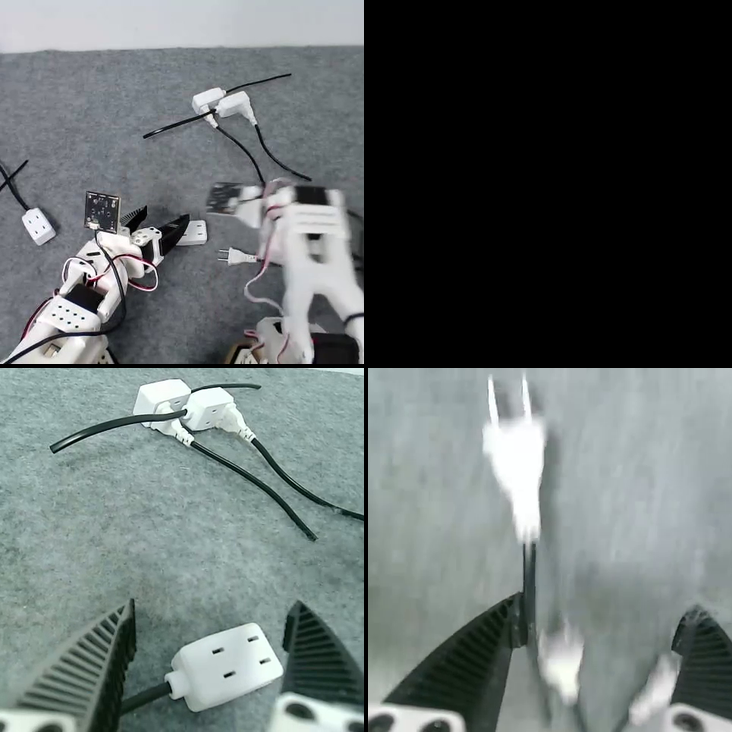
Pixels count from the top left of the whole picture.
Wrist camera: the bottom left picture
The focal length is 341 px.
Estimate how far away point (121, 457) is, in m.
0.271
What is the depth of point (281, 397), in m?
0.414
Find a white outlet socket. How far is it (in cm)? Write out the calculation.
Pixel: (228, 666)
Edge pixels: (171, 687), (270, 647)
Size in the image = √((270 − 171)² + (687 − 647)²) = 107 px
Real size ≈ 5.6 cm
Distance = focal length × real size / size in the image = 341 × 5.6 / 107 = 17.8 cm
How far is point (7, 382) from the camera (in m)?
0.295
